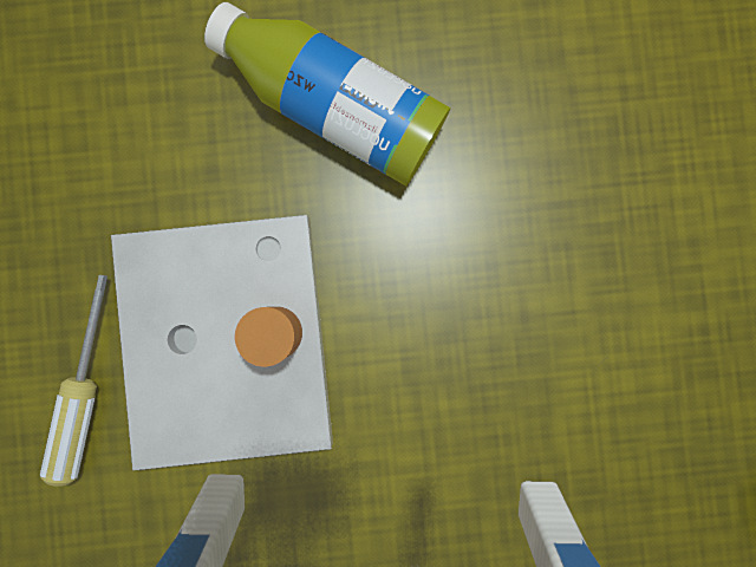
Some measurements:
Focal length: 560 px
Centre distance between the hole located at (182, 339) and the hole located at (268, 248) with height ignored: 8 cm
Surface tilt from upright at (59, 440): 84 deg
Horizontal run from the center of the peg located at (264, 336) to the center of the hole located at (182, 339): 6 cm
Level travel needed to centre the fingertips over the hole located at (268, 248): 11 cm
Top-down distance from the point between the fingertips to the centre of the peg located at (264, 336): 7 cm
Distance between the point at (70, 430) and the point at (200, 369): 9 cm
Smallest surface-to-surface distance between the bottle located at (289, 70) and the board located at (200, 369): 5 cm
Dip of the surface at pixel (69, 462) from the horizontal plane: 53 deg
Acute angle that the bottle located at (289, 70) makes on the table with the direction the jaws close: 29 deg
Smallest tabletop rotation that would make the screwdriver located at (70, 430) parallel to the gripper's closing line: 80 deg
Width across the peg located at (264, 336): 3 cm
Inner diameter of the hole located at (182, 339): 2 cm
